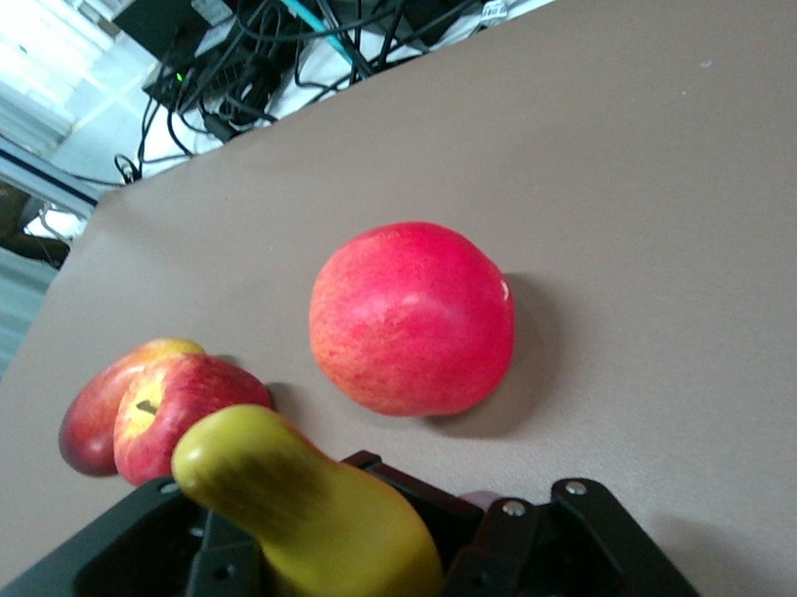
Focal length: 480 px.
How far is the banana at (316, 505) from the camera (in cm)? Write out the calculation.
Real size ≈ 2.3 cm
Endpoints: (274, 572), (343, 464)
Size in pixels = √((343 − 274)² + (572 − 464)²) = 128 px
Distance from the camera = focal length × real size ÷ size in pixels = 480 × 2.3 ÷ 128 = 8.6 cm
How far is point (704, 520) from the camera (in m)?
0.137
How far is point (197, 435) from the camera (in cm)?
8.2
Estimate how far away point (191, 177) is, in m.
0.502
